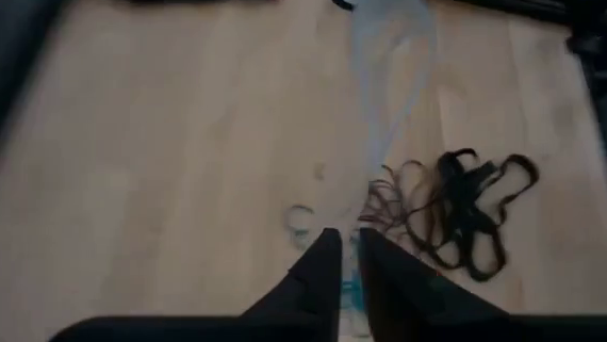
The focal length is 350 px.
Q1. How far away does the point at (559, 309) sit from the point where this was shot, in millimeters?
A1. About 366 millimeters

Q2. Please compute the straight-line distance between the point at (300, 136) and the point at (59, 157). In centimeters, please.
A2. About 24.8 centimeters

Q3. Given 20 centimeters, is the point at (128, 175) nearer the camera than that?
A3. No

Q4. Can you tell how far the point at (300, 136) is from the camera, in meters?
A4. About 0.402 meters

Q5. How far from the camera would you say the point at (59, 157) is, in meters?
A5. About 0.354 meters

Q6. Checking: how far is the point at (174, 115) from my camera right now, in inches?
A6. About 15.3 inches

